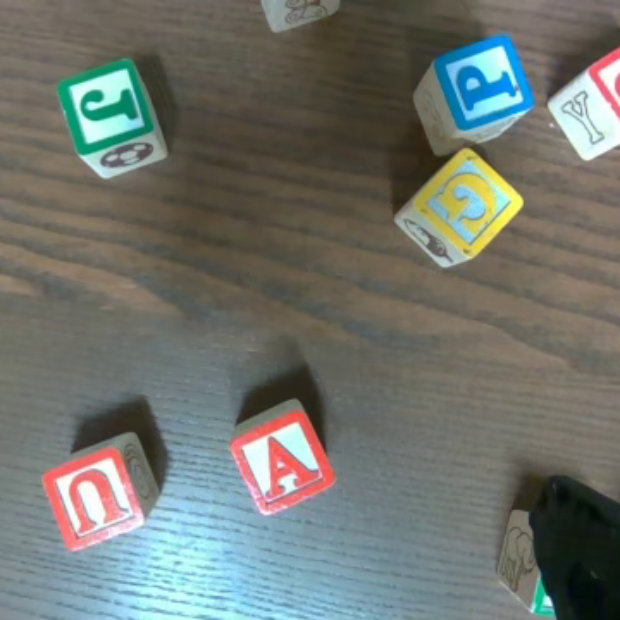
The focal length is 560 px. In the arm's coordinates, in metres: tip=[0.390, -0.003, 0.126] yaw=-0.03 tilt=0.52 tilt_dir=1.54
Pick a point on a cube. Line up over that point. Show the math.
Cube: at (278, 465)
Spot straight below the gripper: (250, 421)
Error right in the image: about 0.009 m
Error up in the image: about -0.015 m
Image right, in the arm's axes = (cos(yaw), sin(yaw)) = (cos(-0.03), sin(-0.03)) = (1.000, -0.030)
Image up, in the arm's axes = (-sin(yaw), cos(yaw)) = (0.030, 1.000)
Move = error right * image right + error up * image up = 0.009 * (1.000, -0.030) + (-0.015) * (0.030, 1.000) = (0.009, -0.015) m
Target = tip + move = (0.390, -0.003) + (0.009, -0.015) = (0.399, -0.018) m
Length of the move = sqrt(0.009^2 + (-0.015)^2) = 0.017 m
Lined up already (within 0.02 m)? 0.017 < 0.02, so yes
